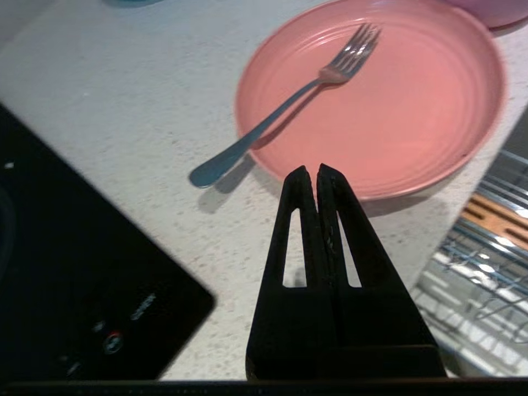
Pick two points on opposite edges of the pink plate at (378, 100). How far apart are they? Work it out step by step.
True size ~ 20.0 cm
Opposite edges: (236, 100), (502, 100)
Size in pixels = 502 - 236 = 266 px
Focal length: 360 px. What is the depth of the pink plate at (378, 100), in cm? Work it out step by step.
Distance from the camera = focal length * true size / size in pixels = 360 * 20.0 / 266 = 27.1 cm
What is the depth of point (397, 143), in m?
0.27
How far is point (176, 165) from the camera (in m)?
0.31
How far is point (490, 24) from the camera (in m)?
0.30
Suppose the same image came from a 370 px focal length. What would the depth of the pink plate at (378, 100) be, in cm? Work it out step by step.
Distance from the camera = focal length * true size / size in pixels = 370 * 20.0 / 266 = 27.8 cm
